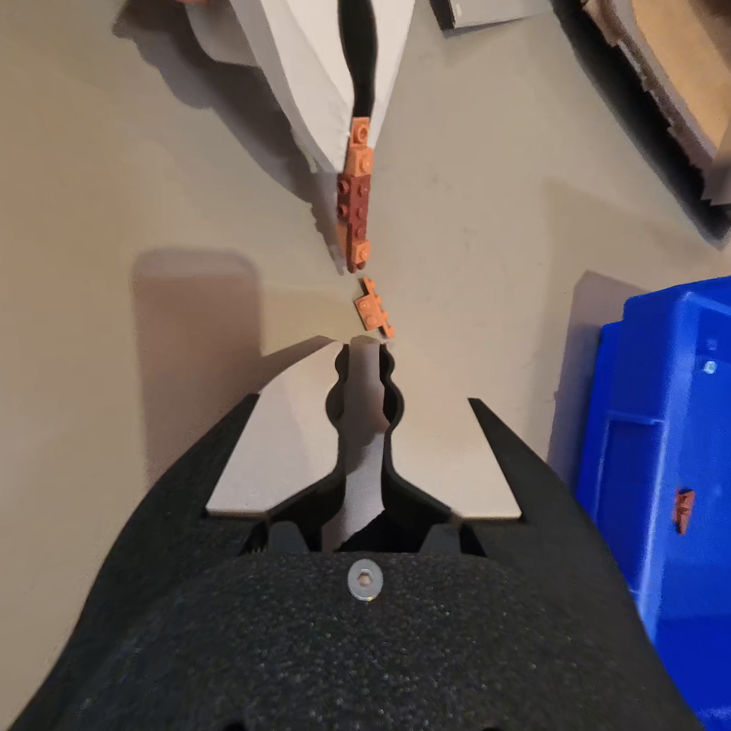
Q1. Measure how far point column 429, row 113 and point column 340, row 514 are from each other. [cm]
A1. ~21.2cm

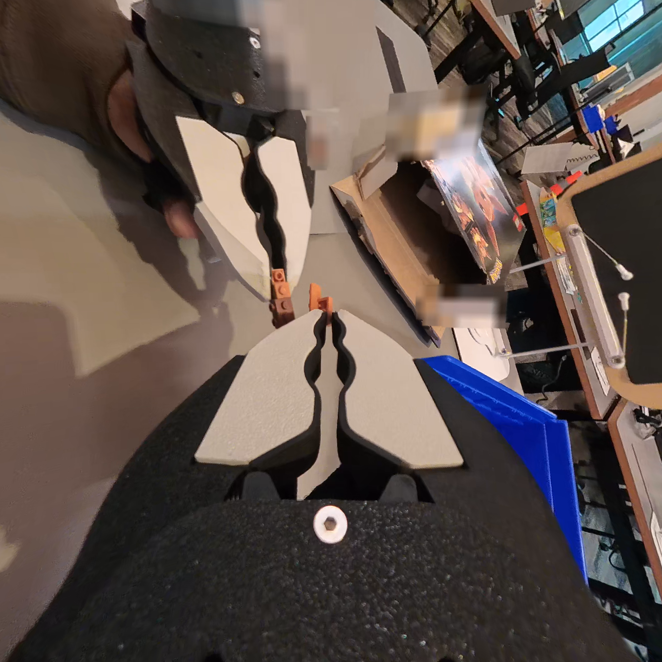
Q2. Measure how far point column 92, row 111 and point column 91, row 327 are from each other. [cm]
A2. ~13.5cm

